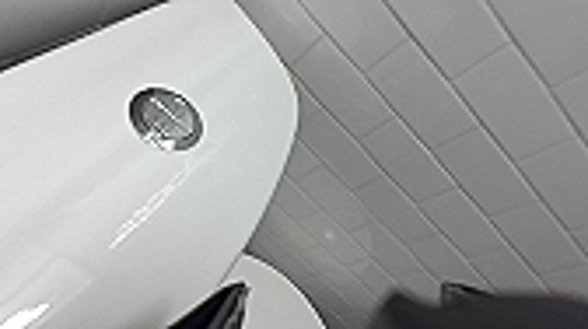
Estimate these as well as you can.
Planning a pinch grasp on the flush button: how wide is it? Spell it out. -> two inches
Depth to the flush button, please. Spell it out. -> ten inches
